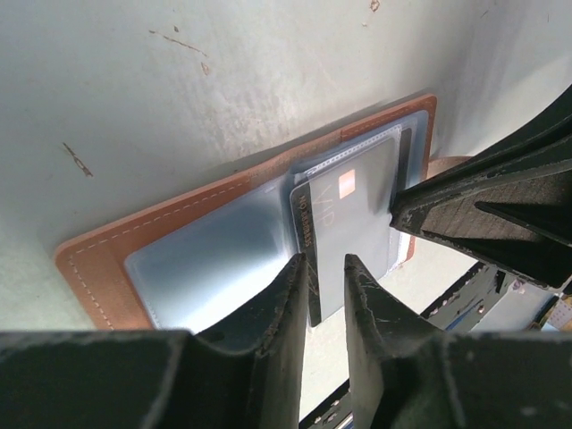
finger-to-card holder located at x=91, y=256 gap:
7.8 cm
